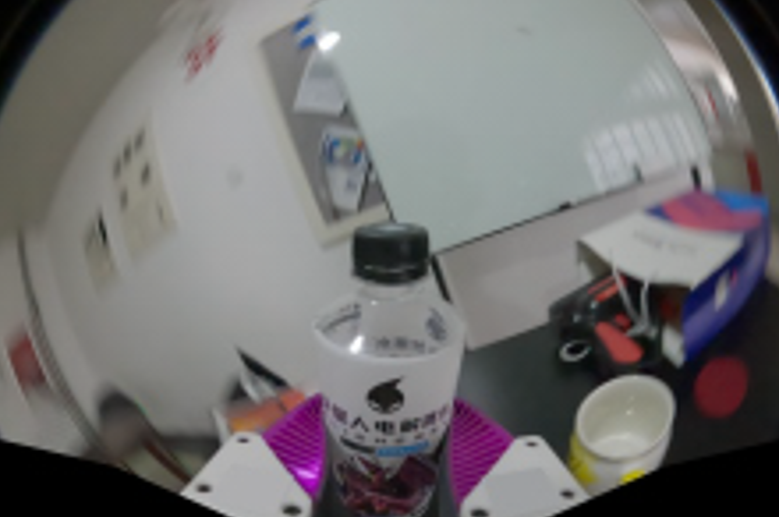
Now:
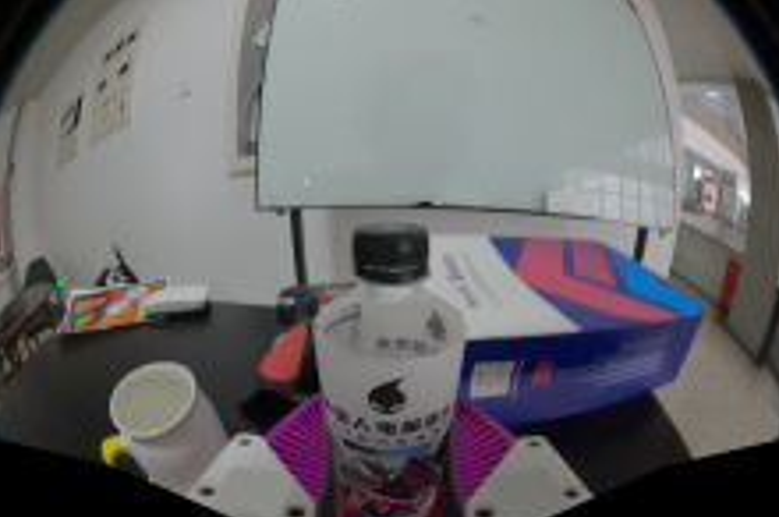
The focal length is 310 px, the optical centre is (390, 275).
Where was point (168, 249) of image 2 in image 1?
[270, 340]
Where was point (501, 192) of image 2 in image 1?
[607, 176]
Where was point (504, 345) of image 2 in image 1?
[723, 264]
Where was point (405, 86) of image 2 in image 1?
[502, 107]
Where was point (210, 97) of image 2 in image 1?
[269, 174]
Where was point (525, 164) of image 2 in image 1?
[613, 146]
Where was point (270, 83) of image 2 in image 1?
[371, 134]
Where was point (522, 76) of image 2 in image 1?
[579, 71]
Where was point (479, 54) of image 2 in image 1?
[542, 62]
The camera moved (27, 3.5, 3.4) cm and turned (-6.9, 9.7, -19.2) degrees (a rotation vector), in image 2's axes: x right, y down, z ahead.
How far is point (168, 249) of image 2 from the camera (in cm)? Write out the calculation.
In image 1: (270, 340)
Lens distortion: too large to triangulate
Depth by eye ≈ 126.5 cm
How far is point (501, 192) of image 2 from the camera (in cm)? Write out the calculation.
In image 1: (607, 176)
Lens distortion: too large to triangulate
Depth by eye ≈ 66.4 cm
